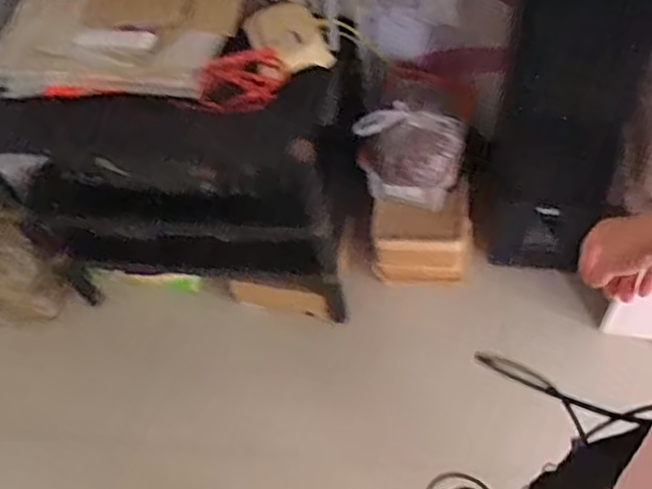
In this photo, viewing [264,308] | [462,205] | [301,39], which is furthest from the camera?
[264,308]

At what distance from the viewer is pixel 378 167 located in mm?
1277

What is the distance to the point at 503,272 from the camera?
5.013ft

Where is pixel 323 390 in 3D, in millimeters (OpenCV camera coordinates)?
(0, 316, 1449)

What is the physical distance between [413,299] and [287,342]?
312mm

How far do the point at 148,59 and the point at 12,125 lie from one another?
270 mm

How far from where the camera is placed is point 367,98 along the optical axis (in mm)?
1427

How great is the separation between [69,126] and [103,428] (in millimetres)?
688

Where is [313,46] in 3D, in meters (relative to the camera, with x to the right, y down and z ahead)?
(-0.020, -0.360, 1.162)

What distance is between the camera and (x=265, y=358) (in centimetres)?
155.7

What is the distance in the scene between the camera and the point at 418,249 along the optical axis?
1.434 meters

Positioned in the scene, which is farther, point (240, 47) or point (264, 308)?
point (264, 308)

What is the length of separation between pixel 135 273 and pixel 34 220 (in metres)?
0.262

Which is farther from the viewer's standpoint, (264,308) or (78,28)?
(264,308)

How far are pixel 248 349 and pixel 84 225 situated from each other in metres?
0.464

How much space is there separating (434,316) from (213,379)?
1.750 ft

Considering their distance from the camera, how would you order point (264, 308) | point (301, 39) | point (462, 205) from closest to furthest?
point (301, 39), point (462, 205), point (264, 308)

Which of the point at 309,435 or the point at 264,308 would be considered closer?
the point at 309,435

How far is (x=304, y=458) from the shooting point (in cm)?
137.0

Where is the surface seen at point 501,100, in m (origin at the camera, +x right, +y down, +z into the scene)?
(0.411, -0.336, 1.457)

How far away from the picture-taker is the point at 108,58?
3.965 feet

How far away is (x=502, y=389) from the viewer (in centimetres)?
139.7

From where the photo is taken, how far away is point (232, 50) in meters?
1.161
